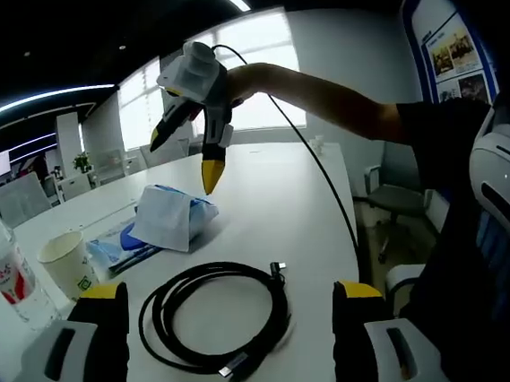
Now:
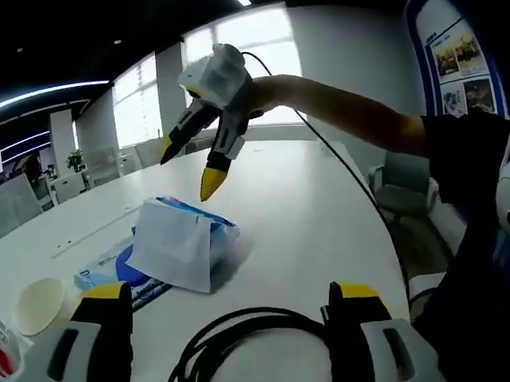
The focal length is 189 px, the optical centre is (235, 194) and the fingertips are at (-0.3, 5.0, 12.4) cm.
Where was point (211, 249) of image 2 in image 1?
[191, 220]
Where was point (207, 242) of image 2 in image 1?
[187, 213]
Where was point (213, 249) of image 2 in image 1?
[192, 220]
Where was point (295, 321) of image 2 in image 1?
[245, 269]
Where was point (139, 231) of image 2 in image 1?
[140, 210]
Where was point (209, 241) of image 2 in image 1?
[188, 213]
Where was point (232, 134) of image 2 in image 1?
[220, 124]
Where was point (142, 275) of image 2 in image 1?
[140, 242]
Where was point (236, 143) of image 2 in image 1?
[225, 130]
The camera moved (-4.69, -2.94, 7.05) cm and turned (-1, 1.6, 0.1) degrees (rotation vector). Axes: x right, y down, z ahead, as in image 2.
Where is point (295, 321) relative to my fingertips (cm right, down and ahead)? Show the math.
In image 1: (245, 269)
Lens distortion: too large to triangulate
Estimated depth ≈ 13.3 cm
Right of the camera ≈ 5.2 cm
Down from the camera ≈ 11.1 cm
From the fingertips = (right, down, depth) − fingertips = (5.2, 11.1, 13.3) − (-0.3, 5.0, 12.4) = (5.5, 6.1, 0.9) cm
Would the fingertips close on that exact spot? no
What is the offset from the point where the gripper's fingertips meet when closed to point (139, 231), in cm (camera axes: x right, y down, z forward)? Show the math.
In image 1: (140, 210)
Lens distortion: too large to triangulate
Estimated depth ≈ 24.6 cm
Right of the camera ≈ -14.0 cm
Down from the camera ≈ 5.3 cm
From the fingertips = (right, down, depth) − fingertips = (-14.0, 5.3, 24.6) − (-0.3, 5.0, 12.4) = (-13.7, 0.3, 12.2) cm
Would the fingertips close on that exact spot? no
